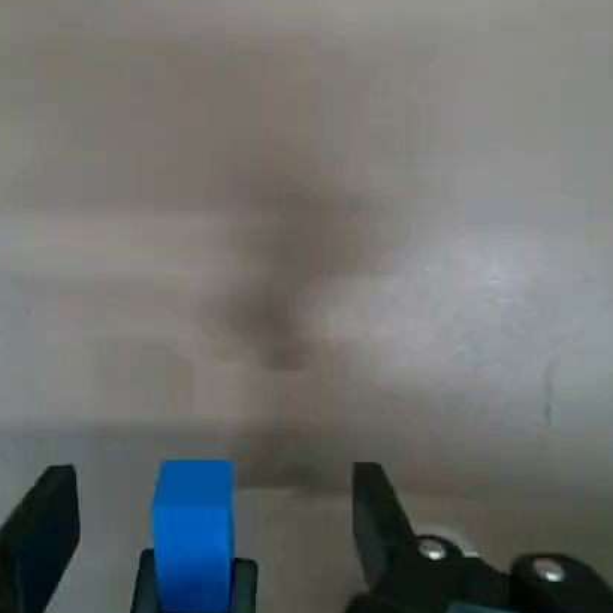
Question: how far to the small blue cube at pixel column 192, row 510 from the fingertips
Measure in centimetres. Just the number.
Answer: 2.5

